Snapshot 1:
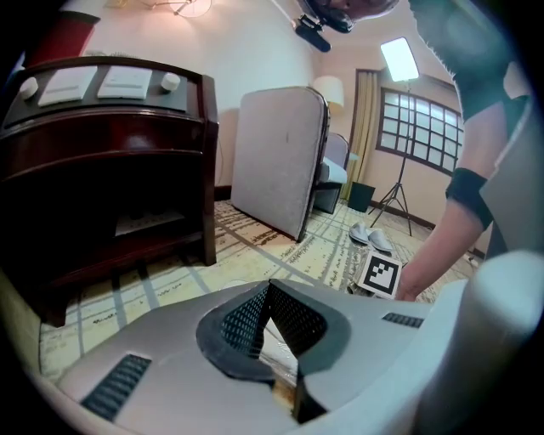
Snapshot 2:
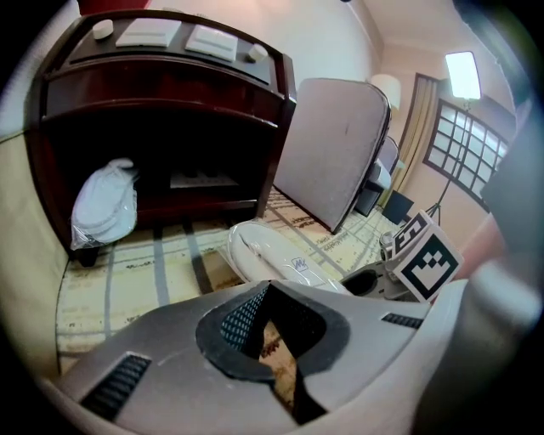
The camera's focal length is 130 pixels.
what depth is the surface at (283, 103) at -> 22.4cm
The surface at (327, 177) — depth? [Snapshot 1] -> 47.4cm
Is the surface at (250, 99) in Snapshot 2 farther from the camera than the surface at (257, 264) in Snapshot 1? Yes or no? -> no
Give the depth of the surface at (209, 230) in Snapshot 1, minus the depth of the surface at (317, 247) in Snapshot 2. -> -11.7cm
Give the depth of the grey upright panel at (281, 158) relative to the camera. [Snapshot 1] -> 51.0cm
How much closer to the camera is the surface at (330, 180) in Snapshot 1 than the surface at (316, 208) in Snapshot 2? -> 8.6cm
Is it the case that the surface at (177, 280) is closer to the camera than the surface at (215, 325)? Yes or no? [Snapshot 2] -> no
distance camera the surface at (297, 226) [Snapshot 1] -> 53.1cm
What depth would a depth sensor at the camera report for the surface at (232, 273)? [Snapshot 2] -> 27.1cm
